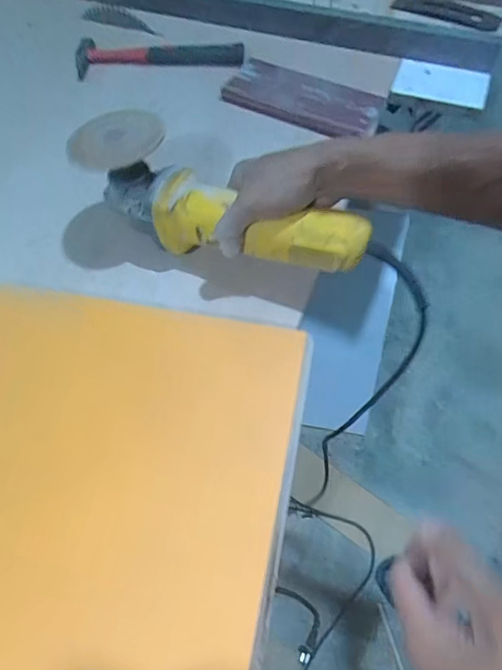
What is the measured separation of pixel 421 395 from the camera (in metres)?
1.265

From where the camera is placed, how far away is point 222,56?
646mm

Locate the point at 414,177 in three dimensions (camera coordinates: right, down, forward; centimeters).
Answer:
(12.3, -11.8, 34.6)

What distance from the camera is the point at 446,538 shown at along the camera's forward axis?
3.518ft

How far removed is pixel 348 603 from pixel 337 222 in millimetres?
944

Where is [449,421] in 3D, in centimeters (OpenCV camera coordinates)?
(53.1, 23.1, 123.2)

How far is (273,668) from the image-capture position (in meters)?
0.962

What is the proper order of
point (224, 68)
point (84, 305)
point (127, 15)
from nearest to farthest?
1. point (84, 305)
2. point (224, 68)
3. point (127, 15)

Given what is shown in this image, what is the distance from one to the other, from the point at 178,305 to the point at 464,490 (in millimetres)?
986

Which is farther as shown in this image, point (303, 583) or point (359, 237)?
point (303, 583)

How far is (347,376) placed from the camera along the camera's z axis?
43.92 inches

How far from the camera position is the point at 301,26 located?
0.654m

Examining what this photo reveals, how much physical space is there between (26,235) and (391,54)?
1.768 ft

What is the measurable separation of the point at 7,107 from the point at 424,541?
117.4 cm

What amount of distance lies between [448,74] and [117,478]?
0.650m

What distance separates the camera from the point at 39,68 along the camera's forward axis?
2.279ft

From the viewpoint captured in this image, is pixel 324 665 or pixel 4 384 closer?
pixel 4 384

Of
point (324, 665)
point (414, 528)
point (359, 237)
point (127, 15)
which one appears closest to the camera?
point (359, 237)

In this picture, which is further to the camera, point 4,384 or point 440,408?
point 440,408

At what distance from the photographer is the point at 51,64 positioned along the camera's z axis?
0.688 meters

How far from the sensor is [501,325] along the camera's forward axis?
51.84 inches

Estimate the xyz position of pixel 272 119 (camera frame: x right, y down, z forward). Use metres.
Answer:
(0.027, -0.276, 0.591)

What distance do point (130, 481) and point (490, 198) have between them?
394 millimetres
